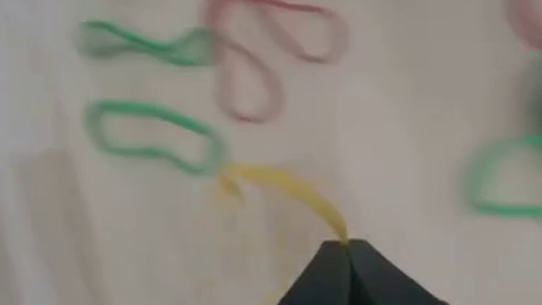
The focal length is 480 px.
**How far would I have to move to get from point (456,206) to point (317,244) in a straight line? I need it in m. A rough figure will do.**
0.08 m

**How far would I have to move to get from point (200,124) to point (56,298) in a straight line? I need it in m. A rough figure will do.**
0.12 m

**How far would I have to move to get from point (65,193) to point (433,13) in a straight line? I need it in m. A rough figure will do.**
0.22 m

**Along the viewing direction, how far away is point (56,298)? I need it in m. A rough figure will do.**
0.25 m

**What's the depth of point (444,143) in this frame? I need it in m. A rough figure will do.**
0.25 m

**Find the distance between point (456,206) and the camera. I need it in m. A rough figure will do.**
0.25 m

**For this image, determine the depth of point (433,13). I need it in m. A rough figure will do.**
0.26 m

